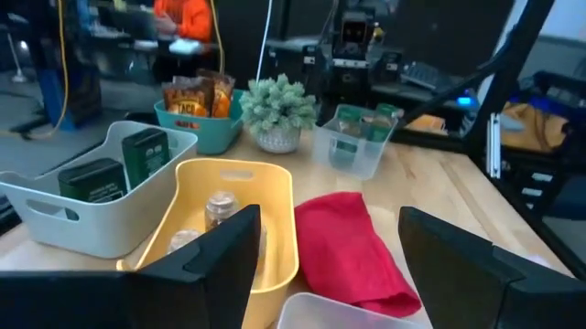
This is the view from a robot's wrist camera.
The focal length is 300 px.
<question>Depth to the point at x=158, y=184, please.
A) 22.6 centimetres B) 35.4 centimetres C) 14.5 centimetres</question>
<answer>B)</answer>
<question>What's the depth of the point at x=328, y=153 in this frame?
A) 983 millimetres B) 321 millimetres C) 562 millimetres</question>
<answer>C)</answer>
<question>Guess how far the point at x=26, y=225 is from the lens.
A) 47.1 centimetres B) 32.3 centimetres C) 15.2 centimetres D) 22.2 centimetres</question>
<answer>B)</answer>
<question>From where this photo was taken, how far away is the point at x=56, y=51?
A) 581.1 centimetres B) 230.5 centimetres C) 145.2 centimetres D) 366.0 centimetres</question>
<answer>B)</answer>
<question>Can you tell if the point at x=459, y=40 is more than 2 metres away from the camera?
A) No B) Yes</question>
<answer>B)</answer>
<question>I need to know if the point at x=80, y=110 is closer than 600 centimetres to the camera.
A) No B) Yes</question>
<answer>B)</answer>
